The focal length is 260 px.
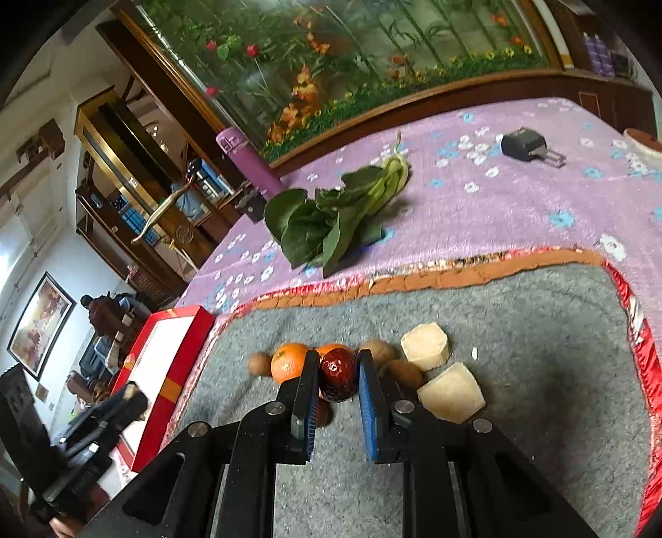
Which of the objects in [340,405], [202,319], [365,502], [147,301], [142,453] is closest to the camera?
[365,502]

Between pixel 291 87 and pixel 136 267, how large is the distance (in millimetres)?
3899

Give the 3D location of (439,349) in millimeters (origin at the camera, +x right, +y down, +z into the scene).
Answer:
(58, 30, 129)

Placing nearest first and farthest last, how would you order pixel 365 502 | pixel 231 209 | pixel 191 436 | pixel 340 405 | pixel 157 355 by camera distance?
pixel 191 436 < pixel 365 502 < pixel 340 405 < pixel 157 355 < pixel 231 209

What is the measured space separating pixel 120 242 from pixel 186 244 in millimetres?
3034

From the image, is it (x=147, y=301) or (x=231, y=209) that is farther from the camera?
(x=147, y=301)

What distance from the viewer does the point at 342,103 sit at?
1038mm

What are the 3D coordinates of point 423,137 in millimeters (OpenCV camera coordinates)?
(167, -292, 387)

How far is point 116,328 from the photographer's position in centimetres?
226.9

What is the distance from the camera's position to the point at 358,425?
139mm

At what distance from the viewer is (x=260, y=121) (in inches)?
47.63

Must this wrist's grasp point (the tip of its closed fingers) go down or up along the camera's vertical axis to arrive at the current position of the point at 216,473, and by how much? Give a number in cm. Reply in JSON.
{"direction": "down", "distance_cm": 1.9}

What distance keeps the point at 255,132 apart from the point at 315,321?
1.534 m

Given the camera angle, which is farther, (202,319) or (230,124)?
(230,124)

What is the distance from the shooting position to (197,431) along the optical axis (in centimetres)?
6.5

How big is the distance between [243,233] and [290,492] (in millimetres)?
544

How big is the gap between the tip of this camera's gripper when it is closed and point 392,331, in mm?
56

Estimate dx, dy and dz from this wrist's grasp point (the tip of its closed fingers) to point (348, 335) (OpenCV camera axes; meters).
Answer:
(0.010, -0.006, 0.057)

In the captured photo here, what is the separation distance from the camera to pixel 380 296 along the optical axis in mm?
190

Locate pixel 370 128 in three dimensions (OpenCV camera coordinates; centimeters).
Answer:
(18.5, -81.0, 104.2)

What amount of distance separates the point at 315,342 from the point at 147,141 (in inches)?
103.96

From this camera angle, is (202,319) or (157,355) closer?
(202,319)

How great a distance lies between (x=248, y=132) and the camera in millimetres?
1280

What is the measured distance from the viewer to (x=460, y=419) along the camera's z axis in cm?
9.6

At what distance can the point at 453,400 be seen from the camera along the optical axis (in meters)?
0.099

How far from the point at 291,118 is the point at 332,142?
10.89 inches

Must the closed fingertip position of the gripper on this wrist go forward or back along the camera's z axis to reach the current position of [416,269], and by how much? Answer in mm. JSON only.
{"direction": "forward", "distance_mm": 54}
